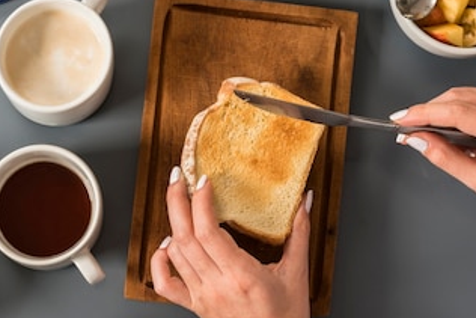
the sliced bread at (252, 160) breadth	4.1 inches
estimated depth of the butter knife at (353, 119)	33.1 inches
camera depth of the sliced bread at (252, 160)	35.0 inches
